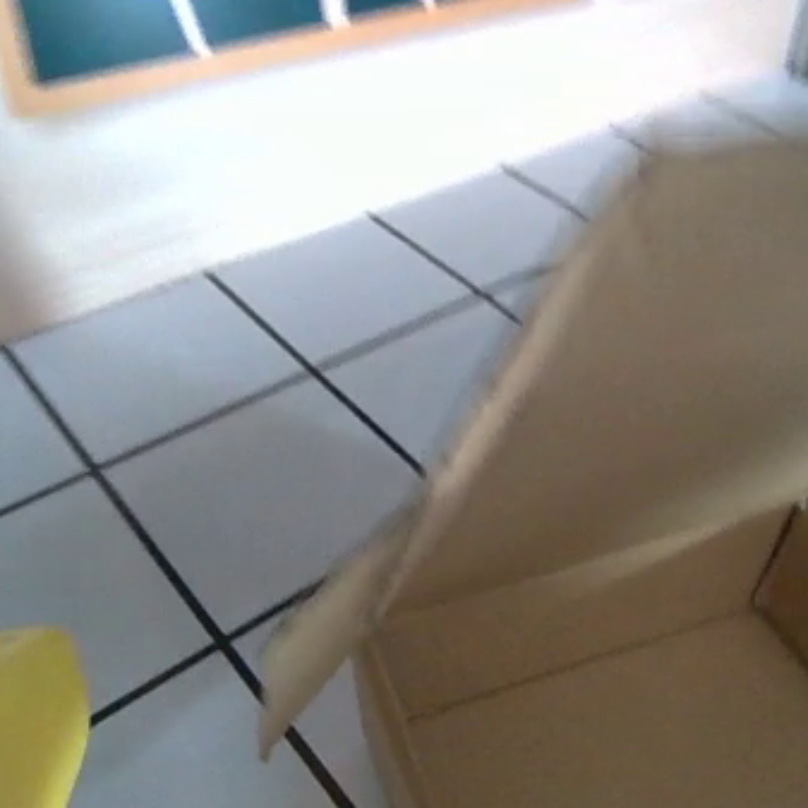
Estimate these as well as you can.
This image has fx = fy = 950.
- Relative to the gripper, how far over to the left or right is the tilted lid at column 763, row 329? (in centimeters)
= right 3.5
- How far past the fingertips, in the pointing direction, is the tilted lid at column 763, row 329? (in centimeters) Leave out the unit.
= 5.8
